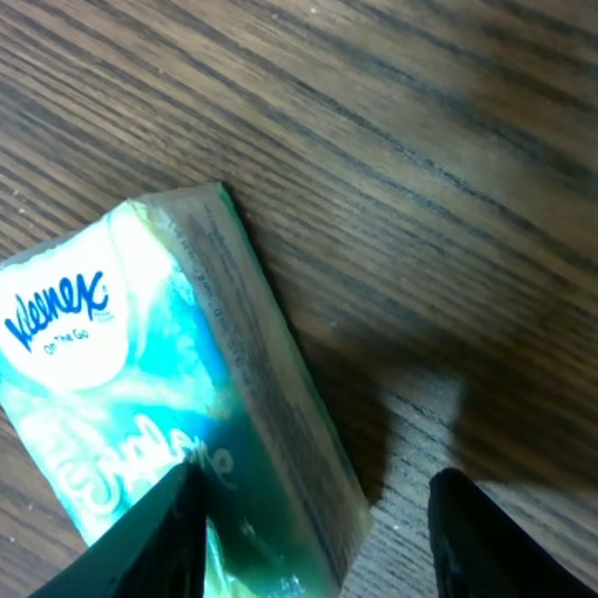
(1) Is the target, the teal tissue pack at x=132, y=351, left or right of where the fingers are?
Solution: The answer is left.
